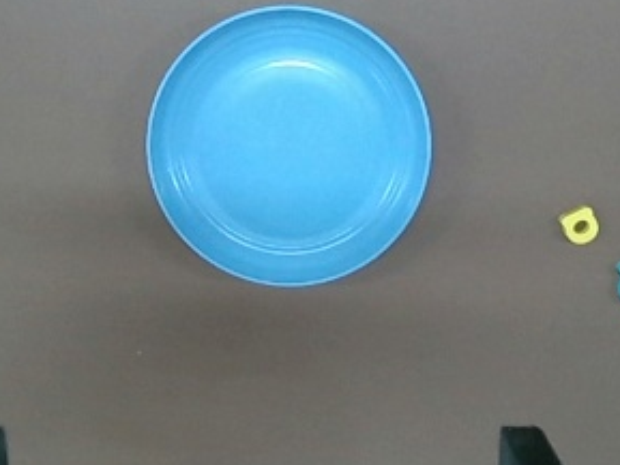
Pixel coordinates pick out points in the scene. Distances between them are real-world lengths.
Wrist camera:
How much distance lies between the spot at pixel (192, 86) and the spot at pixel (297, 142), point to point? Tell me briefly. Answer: My estimate is 85mm.
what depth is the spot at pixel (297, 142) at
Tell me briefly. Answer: 596mm from the camera.
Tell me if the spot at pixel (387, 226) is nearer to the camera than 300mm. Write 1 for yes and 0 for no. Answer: 0
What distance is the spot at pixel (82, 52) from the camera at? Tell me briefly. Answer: 581mm.
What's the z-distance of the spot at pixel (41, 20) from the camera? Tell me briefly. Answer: I'd say 574mm.
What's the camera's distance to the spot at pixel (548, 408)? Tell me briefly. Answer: Close to 655mm.
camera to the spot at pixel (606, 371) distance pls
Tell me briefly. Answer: Somewhere near 649mm.
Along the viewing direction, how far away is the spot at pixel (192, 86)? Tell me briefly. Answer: Around 580mm.
